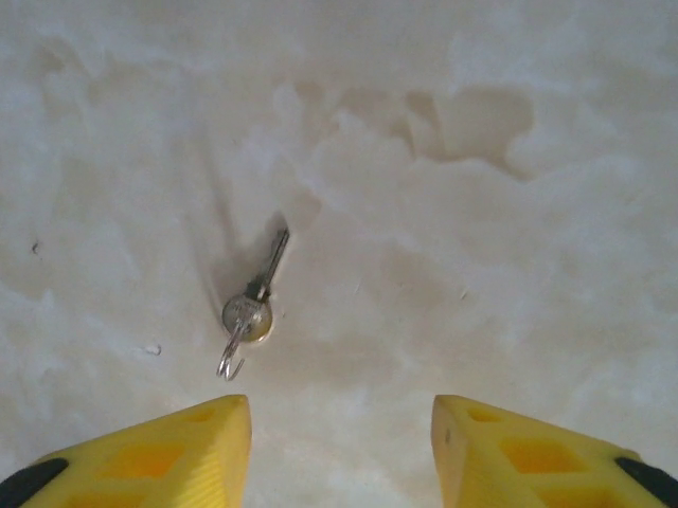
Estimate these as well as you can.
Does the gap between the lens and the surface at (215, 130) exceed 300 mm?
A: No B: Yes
A
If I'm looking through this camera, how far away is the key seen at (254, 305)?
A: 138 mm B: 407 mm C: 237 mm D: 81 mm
A
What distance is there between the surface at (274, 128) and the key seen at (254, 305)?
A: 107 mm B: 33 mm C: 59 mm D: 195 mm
C
